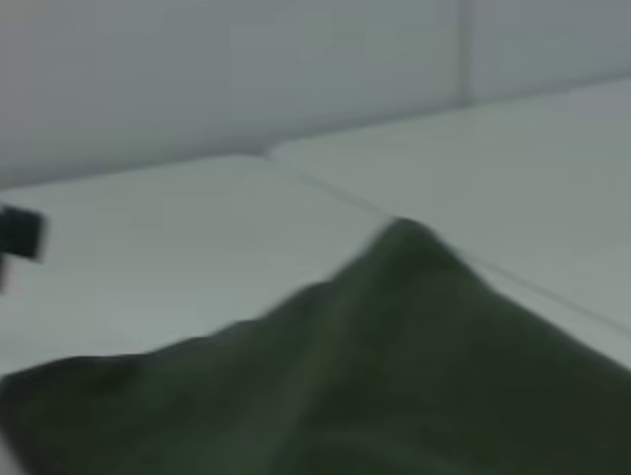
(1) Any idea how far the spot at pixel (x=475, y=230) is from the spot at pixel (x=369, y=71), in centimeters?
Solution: Close to 22.2 cm.
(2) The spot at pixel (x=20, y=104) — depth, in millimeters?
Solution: 814 mm.
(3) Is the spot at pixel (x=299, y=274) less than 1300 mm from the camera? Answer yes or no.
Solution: Yes
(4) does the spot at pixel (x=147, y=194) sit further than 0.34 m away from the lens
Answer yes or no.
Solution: Yes
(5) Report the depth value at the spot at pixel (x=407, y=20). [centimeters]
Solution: Roughly 93.3 cm.
